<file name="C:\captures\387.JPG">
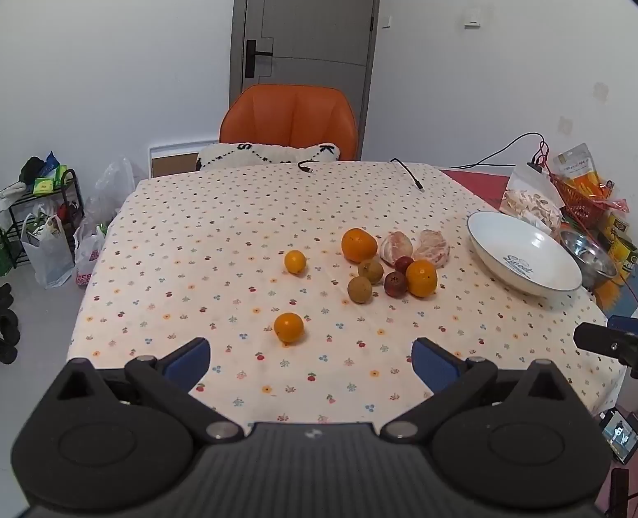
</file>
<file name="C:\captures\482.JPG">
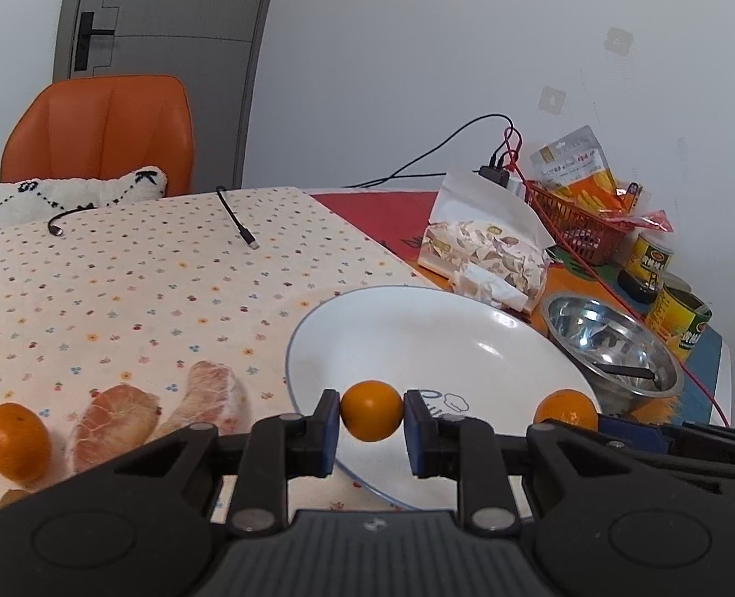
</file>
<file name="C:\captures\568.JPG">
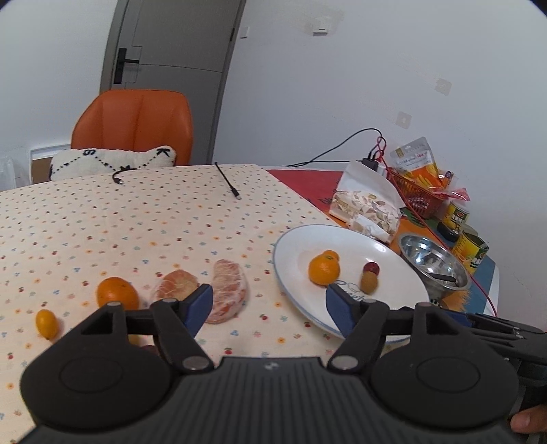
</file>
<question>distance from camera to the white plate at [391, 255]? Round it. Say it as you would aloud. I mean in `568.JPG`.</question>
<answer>thirty-four centimetres</answer>
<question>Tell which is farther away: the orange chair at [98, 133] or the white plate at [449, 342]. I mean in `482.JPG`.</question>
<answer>the orange chair</answer>
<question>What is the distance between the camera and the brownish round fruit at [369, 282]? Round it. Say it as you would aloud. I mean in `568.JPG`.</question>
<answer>thirty centimetres</answer>
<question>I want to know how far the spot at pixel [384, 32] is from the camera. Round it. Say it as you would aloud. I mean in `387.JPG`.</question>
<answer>one hundred forty-seven centimetres</answer>
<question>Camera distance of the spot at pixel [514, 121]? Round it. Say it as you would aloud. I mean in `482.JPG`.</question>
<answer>eighty centimetres</answer>
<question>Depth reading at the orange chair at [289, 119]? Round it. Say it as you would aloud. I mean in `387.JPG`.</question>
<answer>one hundred two centimetres</answer>
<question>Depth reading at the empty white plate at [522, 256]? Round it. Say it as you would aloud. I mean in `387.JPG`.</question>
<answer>forty-one centimetres</answer>
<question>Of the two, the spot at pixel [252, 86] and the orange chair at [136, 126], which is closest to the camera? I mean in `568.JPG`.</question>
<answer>the orange chair at [136, 126]</answer>
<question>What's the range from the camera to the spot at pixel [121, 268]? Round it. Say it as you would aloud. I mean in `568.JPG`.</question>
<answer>twenty-five centimetres</answer>
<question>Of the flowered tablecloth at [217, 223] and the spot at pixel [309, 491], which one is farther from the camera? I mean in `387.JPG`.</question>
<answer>the flowered tablecloth at [217, 223]</answer>
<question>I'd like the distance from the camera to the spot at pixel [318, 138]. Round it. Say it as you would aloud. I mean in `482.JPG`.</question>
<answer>one hundred thirty-three centimetres</answer>
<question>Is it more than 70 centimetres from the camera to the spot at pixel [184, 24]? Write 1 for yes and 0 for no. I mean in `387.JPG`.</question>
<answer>1</answer>
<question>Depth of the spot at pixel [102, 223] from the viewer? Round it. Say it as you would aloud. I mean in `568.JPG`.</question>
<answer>thirty-one centimetres</answer>
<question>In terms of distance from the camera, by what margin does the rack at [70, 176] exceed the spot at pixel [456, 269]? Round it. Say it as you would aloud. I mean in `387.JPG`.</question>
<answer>ninety-three centimetres</answer>
